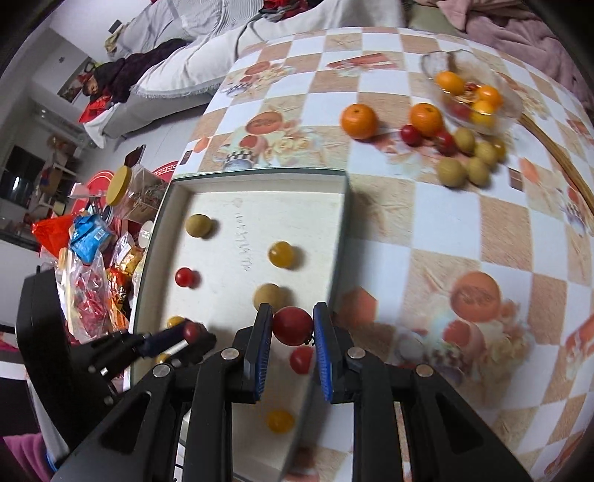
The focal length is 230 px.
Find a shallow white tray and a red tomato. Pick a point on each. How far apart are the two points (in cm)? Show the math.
Shallow white tray: at (260, 208), depth ≈ 22.3 cm
Red tomato: at (291, 322), depth ≈ 11.3 cm
Offset in the image plane ≈ 8.6 cm
Depth offset = 22.3 - 11.3 = 11.0 cm
Total distance = √(offset in the image plane² + depth offset²) = √(8.6² + 11.0²) = 14.0 cm
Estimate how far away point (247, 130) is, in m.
0.27
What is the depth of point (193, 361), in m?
0.15
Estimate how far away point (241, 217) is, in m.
0.23
